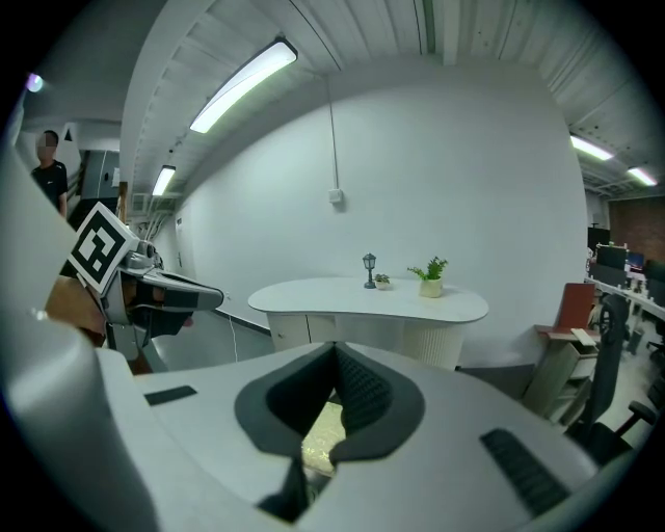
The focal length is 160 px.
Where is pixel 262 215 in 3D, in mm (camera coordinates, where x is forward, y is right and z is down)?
(1445, -712, -494)

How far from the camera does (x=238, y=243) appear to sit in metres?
1.699

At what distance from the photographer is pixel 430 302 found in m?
0.585

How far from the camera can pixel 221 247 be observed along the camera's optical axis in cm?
190.4

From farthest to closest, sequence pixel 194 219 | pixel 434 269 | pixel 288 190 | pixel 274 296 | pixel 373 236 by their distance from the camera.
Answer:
pixel 194 219
pixel 288 190
pixel 373 236
pixel 274 296
pixel 434 269

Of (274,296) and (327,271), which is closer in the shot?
(274,296)

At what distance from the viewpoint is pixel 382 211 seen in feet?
3.188

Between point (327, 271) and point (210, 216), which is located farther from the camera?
point (210, 216)

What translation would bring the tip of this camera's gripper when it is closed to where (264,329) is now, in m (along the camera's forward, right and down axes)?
(1.608, -0.825, 0.720)

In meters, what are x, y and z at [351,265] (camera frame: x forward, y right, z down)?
(1.131, 0.128, 0.001)

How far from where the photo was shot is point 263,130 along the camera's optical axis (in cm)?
128.5

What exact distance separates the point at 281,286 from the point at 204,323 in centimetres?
202.8

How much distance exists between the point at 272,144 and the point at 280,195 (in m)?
0.562

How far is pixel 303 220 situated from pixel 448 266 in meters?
1.095

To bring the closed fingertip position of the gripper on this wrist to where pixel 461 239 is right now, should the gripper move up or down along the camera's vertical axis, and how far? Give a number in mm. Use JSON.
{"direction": "up", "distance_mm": 209}

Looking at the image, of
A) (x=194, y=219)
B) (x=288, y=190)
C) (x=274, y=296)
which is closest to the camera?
(x=274, y=296)

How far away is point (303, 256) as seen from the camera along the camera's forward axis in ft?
4.268

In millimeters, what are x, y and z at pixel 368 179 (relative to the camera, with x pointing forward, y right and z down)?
(970, 230, -580)

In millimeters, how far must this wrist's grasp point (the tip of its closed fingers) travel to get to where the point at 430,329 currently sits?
621

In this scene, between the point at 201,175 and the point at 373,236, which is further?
the point at 201,175

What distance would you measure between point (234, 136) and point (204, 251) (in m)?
1.856

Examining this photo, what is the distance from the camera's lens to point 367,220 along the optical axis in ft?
3.368

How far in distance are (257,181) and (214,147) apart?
1.436 m

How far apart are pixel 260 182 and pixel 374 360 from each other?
176.4 cm

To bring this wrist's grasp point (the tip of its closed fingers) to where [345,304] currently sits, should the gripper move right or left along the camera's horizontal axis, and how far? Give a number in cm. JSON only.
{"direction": "right", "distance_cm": 5.6}

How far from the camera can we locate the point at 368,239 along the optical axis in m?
1.046

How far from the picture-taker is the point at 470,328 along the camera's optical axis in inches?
30.90
